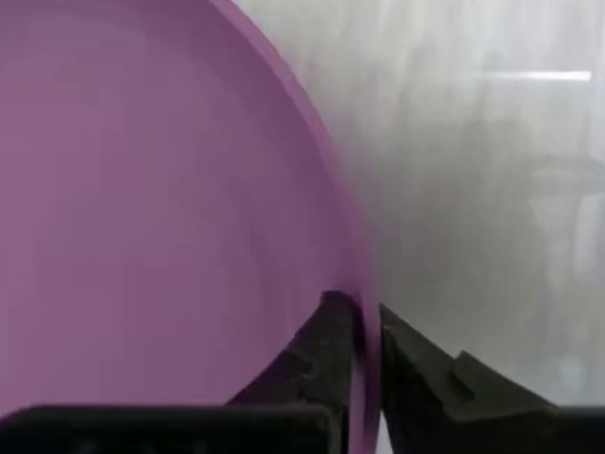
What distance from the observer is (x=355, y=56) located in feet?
0.393

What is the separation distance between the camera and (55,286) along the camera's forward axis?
0.471ft

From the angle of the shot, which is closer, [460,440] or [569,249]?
[460,440]

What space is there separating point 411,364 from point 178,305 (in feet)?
0.273

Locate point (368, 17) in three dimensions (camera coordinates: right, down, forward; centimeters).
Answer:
(1.7, -5.3, 11.8)

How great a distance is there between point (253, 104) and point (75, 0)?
0.190ft

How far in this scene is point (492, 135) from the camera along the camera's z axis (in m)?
0.112

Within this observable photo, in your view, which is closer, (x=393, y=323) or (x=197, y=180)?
(x=393, y=323)

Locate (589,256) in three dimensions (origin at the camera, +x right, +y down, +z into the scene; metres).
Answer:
(0.068, 0.007, 0.109)

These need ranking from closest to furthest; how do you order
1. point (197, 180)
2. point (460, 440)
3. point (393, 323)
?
1. point (460, 440)
2. point (393, 323)
3. point (197, 180)

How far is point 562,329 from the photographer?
0.112m

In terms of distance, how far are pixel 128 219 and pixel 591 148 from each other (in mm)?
122

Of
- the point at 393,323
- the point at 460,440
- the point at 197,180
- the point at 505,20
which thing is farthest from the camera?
the point at 197,180

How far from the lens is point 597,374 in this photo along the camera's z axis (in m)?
0.111

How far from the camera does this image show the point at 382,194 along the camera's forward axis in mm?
122

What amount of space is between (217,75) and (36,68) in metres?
0.056

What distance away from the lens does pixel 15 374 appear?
0.149m

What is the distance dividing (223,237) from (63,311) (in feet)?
0.191

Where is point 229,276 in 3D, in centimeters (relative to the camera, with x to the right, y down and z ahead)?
(-2.1, 1.4, 13.1)

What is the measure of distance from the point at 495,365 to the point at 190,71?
11.2cm

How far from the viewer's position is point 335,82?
12.2 cm

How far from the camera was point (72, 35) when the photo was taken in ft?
0.426

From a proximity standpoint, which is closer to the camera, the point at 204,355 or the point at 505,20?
the point at 505,20
